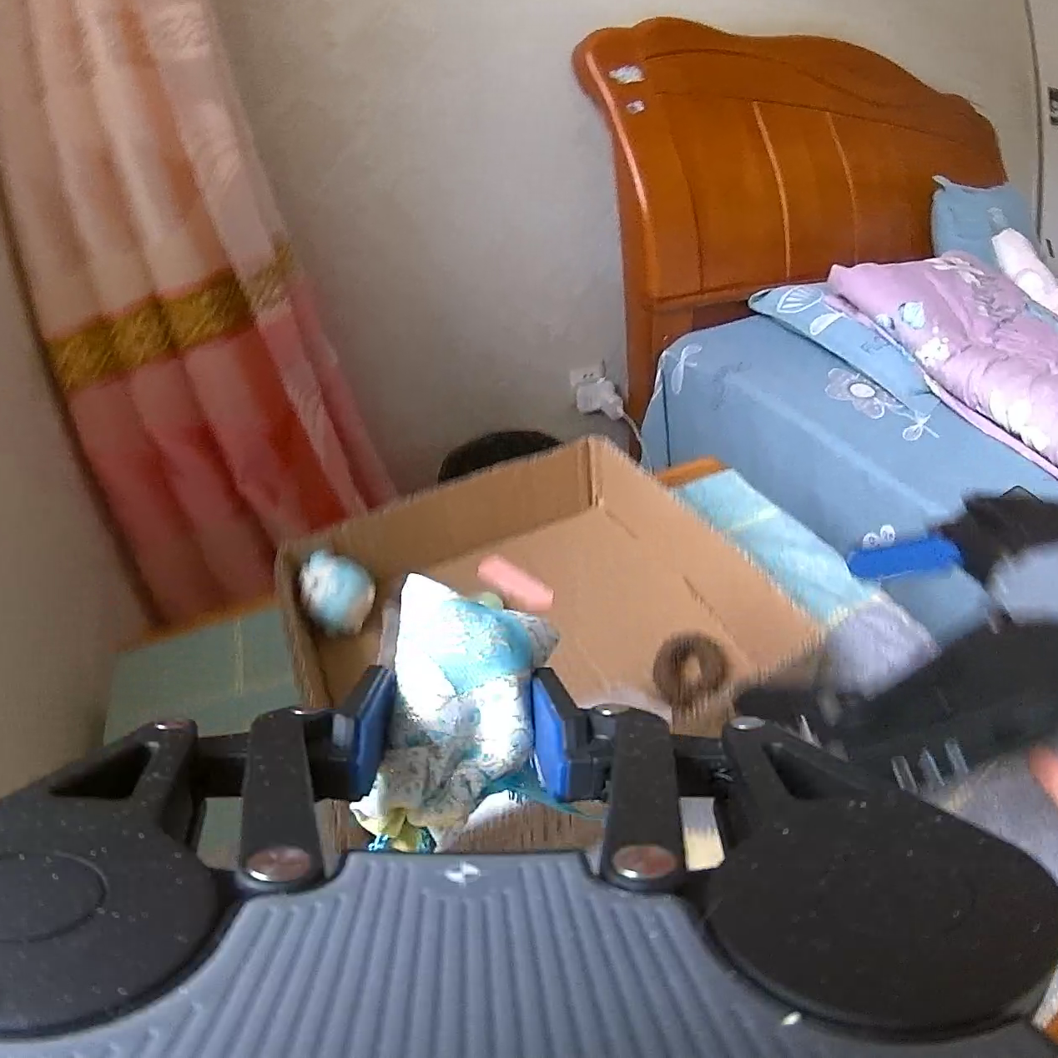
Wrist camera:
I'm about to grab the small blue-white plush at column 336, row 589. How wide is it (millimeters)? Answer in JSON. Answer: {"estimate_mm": 51}
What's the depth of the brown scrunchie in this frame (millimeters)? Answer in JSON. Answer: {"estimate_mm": 342}
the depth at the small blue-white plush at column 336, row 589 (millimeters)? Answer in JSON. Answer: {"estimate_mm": 401}
